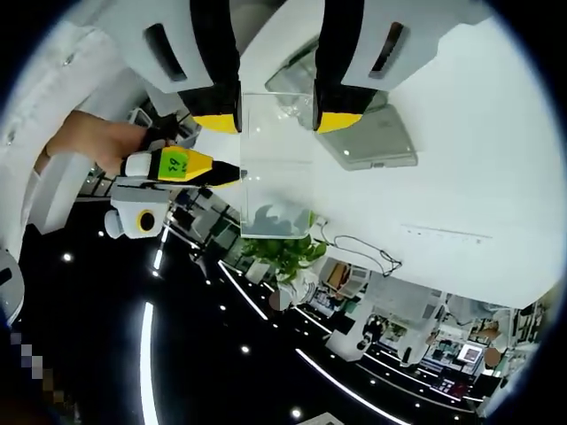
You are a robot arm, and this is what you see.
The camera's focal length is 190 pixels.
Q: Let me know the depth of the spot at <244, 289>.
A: roughly 5.27 m
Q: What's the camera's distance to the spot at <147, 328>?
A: roughly 1.58 m
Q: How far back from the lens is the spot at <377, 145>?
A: roughly 0.27 m
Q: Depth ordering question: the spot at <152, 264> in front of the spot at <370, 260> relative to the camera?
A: no
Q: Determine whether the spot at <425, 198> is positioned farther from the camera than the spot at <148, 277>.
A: no
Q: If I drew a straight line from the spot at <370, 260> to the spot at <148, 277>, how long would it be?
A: roughly 4.21 m
